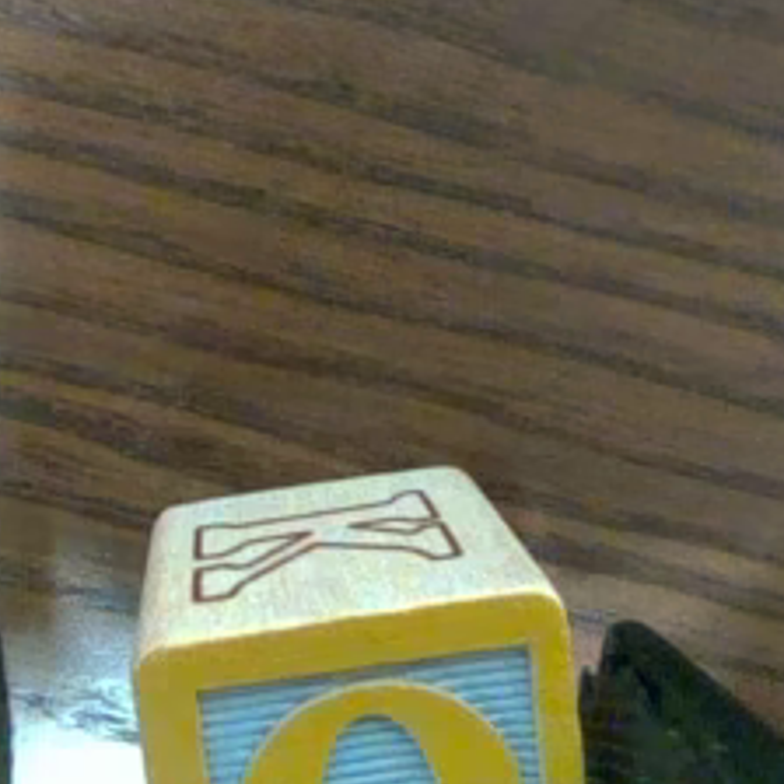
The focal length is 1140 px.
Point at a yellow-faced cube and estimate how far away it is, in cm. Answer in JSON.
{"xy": [355, 677], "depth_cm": 7.5}
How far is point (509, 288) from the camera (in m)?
0.103
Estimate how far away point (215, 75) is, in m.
0.100
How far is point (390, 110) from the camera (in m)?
0.101
